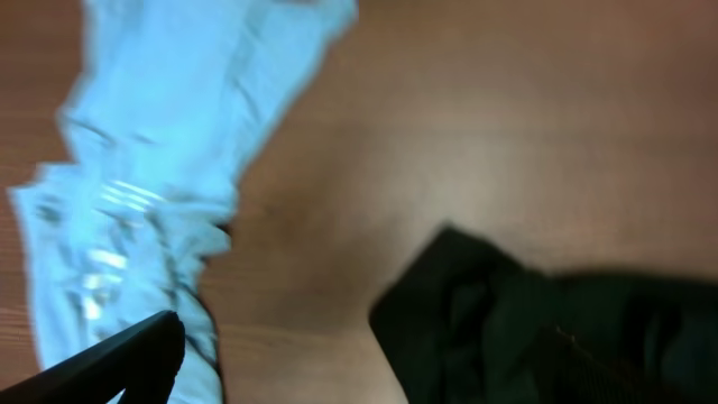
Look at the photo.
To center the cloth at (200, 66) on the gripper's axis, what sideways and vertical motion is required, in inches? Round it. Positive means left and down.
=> [+6, -1]
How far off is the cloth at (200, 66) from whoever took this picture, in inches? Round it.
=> 14
